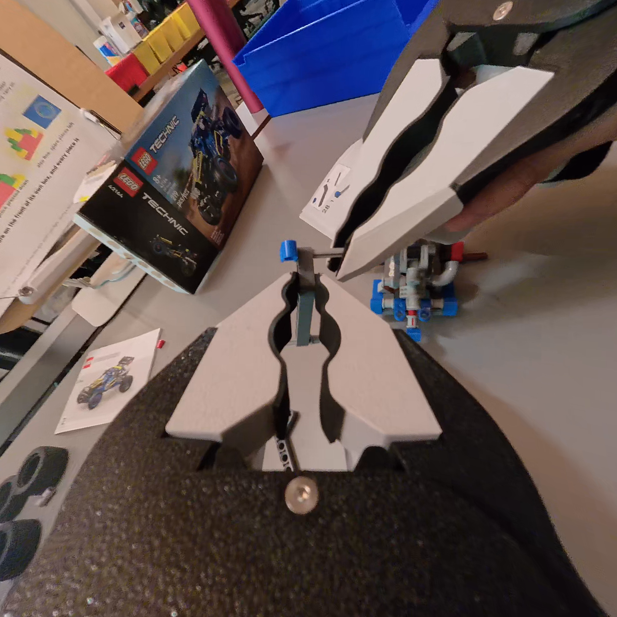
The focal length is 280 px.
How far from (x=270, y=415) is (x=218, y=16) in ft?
2.201

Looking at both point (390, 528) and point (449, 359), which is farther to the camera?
point (449, 359)

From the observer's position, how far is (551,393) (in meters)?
0.153

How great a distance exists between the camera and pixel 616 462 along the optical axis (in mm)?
132

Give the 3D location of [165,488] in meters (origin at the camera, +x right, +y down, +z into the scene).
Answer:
(-0.027, 0.035, 0.053)

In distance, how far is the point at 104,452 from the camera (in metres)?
0.060

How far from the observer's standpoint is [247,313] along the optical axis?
10.4 cm

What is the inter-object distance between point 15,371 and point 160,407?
60.5cm

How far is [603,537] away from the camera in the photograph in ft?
0.402

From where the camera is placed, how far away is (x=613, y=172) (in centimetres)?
19.8

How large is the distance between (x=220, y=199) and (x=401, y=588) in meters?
0.392

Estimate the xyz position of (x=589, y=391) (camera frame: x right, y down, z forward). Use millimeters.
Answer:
(147, 44, 147)

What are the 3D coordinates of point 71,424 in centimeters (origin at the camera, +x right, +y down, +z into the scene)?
(-27.1, 13.3, 31.1)

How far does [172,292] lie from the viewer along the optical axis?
0.370 metres

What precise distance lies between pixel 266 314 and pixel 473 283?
0.554ft

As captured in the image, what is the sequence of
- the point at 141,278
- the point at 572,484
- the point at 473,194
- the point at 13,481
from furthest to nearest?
the point at 141,278 > the point at 13,481 > the point at 572,484 > the point at 473,194

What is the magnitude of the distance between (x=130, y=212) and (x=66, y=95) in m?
0.206

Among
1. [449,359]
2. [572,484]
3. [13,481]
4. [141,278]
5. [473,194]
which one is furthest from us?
[141,278]

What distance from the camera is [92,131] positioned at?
1.099 feet

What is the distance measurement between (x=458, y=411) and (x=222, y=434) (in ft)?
0.190

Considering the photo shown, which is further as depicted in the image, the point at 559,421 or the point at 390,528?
the point at 559,421

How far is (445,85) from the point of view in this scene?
113 mm

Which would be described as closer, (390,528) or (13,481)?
(390,528)
